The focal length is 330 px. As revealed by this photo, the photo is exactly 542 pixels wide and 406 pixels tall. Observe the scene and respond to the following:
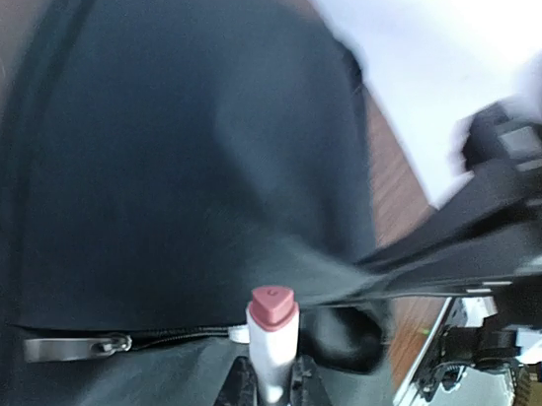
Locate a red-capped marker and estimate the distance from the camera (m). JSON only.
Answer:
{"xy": [271, 313], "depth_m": 0.081}

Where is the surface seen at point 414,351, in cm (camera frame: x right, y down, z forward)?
(21.3, 22.1, 43.0)

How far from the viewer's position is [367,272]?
4.97 inches

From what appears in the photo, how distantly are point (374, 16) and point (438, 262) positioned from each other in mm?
502

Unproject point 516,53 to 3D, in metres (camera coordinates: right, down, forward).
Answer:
(0.359, -0.217, 0.360)

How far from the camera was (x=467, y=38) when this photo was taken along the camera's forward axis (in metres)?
0.399

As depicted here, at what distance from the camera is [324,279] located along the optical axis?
0.411ft

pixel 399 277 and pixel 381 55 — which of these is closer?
pixel 399 277

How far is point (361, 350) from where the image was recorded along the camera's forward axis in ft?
0.598

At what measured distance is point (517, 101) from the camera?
1.278ft

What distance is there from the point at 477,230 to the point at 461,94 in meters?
0.434

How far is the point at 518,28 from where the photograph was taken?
339mm

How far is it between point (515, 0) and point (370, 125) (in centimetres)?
30.4

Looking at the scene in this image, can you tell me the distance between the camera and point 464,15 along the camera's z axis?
15.11 inches

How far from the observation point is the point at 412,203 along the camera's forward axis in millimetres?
505

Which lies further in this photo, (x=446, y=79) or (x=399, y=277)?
(x=446, y=79)

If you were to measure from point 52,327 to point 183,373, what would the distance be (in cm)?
6.4

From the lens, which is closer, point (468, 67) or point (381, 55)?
point (468, 67)
